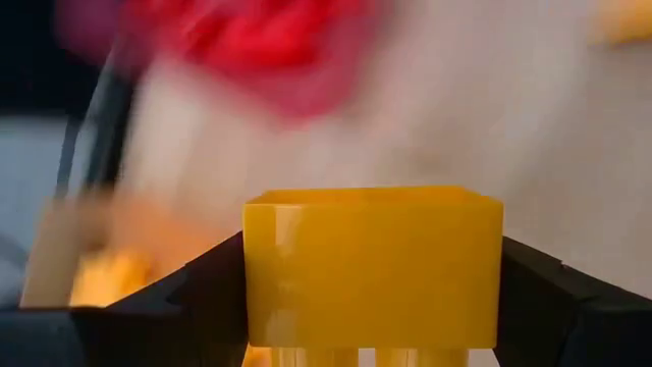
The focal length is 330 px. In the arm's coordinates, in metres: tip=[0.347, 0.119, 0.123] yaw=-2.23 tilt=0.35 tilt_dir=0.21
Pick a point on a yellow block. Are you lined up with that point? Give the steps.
Yellow block: at (372, 266)
Spot straight below the gripper: (359, 244)
Error right in the image ≈ 0.009 m
Error up in the image ≈ 0.005 m (measured parallel to the ground, though from here the point appears below the landing spot)
Image right, in the arm's axes = (cos(yaw), sin(yaw)) = (cos(-2.23), sin(-2.23)) = (-0.612, -0.790)
Image up, in the arm's axes = (-sin(yaw), cos(yaw)) = (0.790, -0.612)
Move = error right × image right + error up × image up = 0.009 × (-0.612, -0.790) + 0.005 × (0.790, -0.612) = (-0.002, -0.010) m
Goal = tip + move = (0.347, 0.119) + (-0.002, -0.010) = (0.345, 0.109) m
Distance to move = √((-0.002)² + (-0.010)²) = 0.010 m
Lined up (within 0.02 m)? 0.010 < 0.02, so yes
